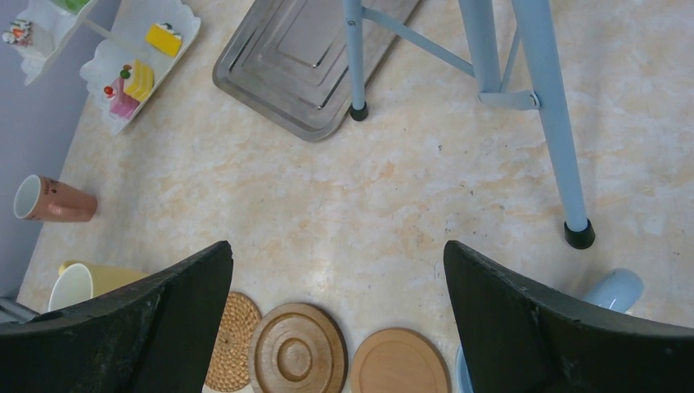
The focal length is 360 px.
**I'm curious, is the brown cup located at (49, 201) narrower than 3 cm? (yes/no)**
No.

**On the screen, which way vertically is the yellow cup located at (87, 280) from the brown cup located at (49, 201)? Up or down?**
Down.

